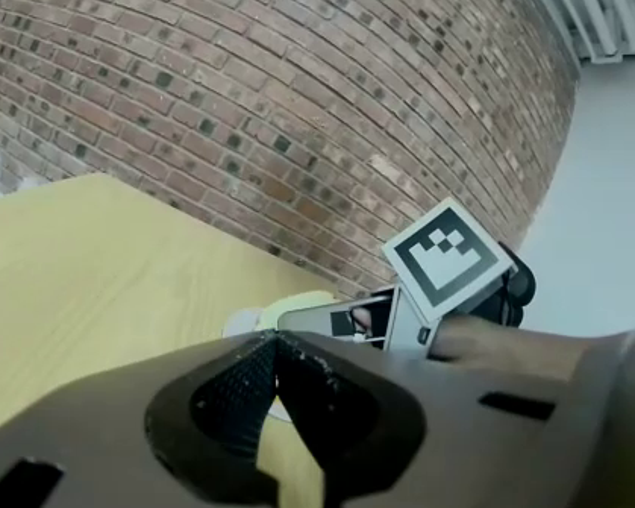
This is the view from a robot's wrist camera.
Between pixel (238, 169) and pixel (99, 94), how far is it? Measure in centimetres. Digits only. 50.4
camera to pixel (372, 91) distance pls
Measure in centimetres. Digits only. 60.0
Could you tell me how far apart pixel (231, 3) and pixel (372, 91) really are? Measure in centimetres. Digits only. 50.1
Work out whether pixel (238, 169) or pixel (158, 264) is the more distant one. pixel (238, 169)
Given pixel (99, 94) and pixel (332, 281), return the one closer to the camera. pixel (99, 94)
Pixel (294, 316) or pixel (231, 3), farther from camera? pixel (231, 3)
